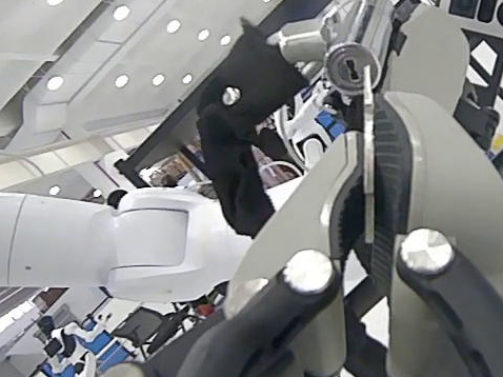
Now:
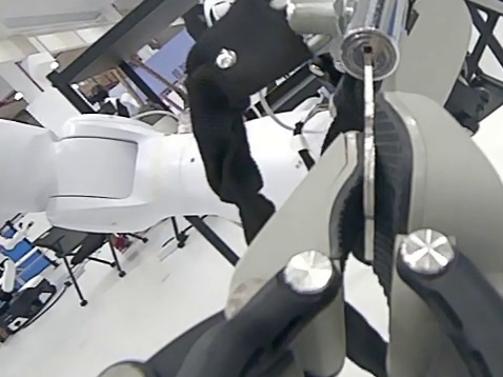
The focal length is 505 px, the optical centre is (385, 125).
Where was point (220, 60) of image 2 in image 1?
[226, 98]
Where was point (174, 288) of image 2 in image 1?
hidden
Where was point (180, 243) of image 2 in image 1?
hidden
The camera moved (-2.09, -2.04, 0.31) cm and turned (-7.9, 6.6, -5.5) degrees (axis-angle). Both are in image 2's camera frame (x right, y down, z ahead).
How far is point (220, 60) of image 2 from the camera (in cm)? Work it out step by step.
In image 1: (226, 98)
Lens distortion: small
With the camera's turn undone = (226, 98) rotated by (7.9, -6.6, 5.5) degrees = (163, 5)
Shift in x = 163 - 220 = -57 px
Pixels from centre = 163 - 385 = -222 px
Depth = (focal length · move right - pixels from centre · move ahead) / shift = (505 · (-2.09) - (-222) · 0.31) / (-57) = (-1055.45 - (-68.82)) / (-57) = -986.63 / (-57) = 17.3 cm
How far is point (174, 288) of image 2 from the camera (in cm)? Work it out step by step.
In image 1: hidden, so can't triangulate
Estimated depth ≈ 321.9 cm
